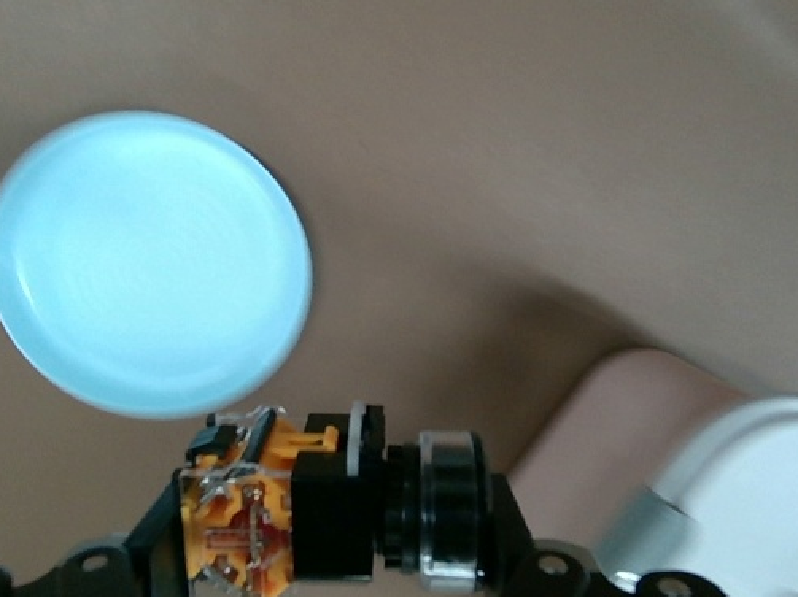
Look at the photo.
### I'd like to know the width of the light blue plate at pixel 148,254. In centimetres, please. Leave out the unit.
19.3

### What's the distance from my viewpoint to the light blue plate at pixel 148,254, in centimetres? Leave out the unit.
37.5

